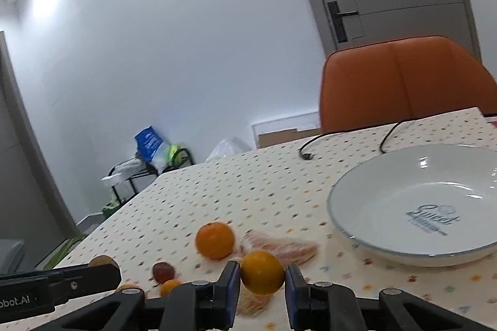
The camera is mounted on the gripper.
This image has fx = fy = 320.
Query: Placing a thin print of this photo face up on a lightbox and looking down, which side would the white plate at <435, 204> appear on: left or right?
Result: right
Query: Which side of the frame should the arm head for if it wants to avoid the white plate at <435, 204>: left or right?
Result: left
